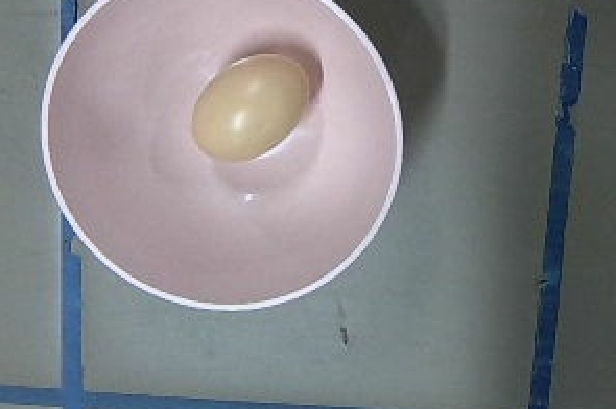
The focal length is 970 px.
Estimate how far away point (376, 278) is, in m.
0.49
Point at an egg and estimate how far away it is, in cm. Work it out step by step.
Location: (249, 109)
Opposite edges: (205, 152), (295, 62)
Apparent span = √((295 − 205)² + (152 − 62)²) = 127 px
Real span ≈ 5.7 cm
Depth = focal length × real span ÷ apparent span = 970 × 5.7 ÷ 127 = 43.5 cm
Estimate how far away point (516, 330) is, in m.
0.49
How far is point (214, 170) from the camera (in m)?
0.47
